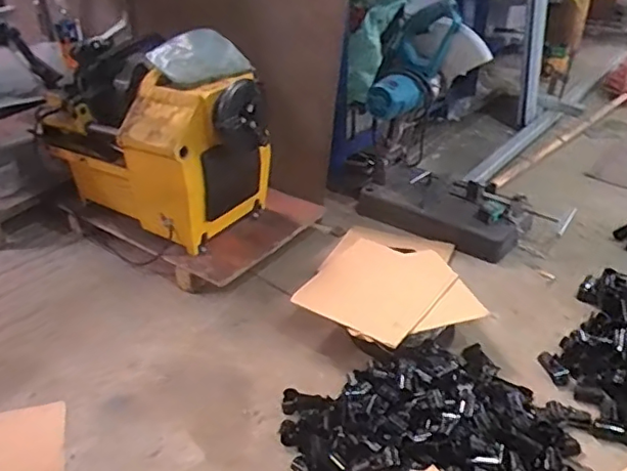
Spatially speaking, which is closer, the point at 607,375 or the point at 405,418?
the point at 405,418

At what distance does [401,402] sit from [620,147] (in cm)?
150.5

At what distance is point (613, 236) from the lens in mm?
1586

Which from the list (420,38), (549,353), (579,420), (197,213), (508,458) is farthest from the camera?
(420,38)

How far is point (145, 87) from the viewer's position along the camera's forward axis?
1.366 meters

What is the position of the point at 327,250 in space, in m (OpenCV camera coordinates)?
(0.040, 0.042, 1.667)

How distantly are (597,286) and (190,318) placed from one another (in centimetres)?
96.7

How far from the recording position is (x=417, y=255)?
1387 millimetres

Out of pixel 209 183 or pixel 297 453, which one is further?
pixel 209 183

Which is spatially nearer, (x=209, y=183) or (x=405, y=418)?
(x=405, y=418)

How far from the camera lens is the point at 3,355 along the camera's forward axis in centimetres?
126.9

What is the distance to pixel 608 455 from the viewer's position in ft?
3.481

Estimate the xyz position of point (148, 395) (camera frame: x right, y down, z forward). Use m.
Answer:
(-0.330, 0.321, 1.183)

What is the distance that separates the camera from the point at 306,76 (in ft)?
4.995

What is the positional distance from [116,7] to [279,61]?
99.0 centimetres

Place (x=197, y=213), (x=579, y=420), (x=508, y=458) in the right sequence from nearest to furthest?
(x=508, y=458) → (x=579, y=420) → (x=197, y=213)

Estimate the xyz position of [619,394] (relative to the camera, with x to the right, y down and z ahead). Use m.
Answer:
(0.581, 0.302, 1.124)

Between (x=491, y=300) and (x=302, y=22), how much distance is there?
82.7 cm

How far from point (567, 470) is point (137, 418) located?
0.787m

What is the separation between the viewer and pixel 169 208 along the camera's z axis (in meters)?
1.385

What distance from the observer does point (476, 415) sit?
106.0 centimetres

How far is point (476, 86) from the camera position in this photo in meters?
2.421

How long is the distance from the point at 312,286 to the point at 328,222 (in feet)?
1.263
